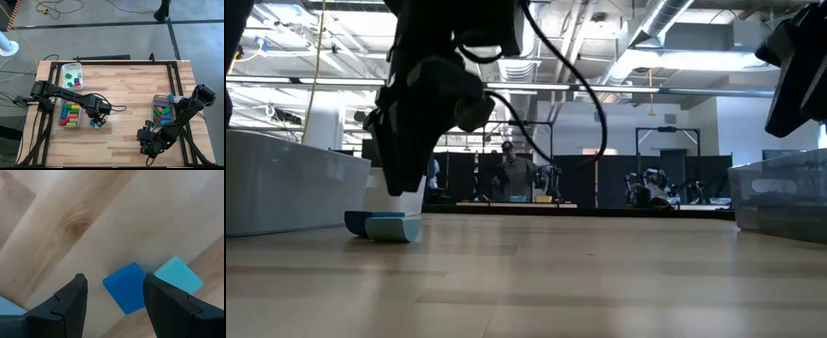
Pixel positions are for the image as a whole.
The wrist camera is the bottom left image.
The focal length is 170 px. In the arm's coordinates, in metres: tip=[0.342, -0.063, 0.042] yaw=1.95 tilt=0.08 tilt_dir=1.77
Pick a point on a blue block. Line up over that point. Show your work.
Blue block: at (126, 287)
Where the gripper would land: (107, 258)
Gap right in the picture ≈ 0.013 m
Gap up in the picture ≈ -0.018 m
Picture right, in the arm's axes = (cos(yaw), sin(yaw)) = (cos(1.95), sin(1.95)) = (-0.370, 0.929)
Picture up, in the arm's axes = (-sin(yaw), cos(yaw)) = (-0.929, -0.370)
Move = gap right × picture right + gap up × picture up = 0.013 × (-0.370, 0.929) + (-0.018) × (-0.929, -0.370) = (0.012, 0.019) m
Target = tip + move = (0.342, -0.063) + (0.012, 0.019) = (0.354, -0.044) m
Distance to move = √(0.012² + 0.019²) = 0.022 m
Lined up to begin with (within 0.02 m)? 0.022 ≥ 0.02, so no
